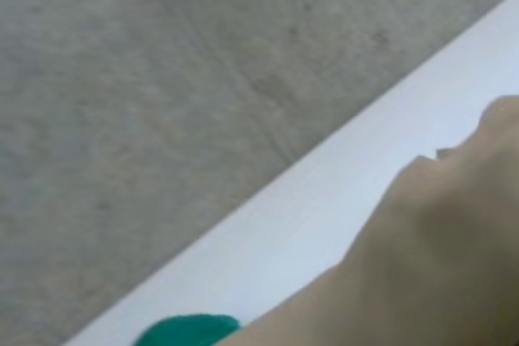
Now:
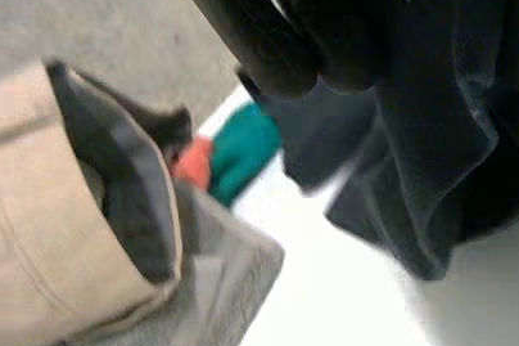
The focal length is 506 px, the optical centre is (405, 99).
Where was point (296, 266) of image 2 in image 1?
out of view
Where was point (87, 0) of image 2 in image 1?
[6, 156]
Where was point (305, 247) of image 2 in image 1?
out of view
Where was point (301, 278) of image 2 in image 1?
out of view
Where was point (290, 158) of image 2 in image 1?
out of view
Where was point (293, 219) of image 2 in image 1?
out of view
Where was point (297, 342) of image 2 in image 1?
out of view
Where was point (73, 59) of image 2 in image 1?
out of view
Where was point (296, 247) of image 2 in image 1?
out of view
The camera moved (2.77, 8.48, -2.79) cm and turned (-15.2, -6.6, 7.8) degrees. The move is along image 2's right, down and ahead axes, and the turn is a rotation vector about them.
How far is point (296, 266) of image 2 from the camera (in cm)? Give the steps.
Match in image 1: out of view, so can't triangulate
Depth by eye: about 34.6 cm
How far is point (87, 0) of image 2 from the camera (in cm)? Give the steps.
Match in image 1: (6, 156)
Lens distortion: too large to triangulate
Depth by eye: about 60.0 cm
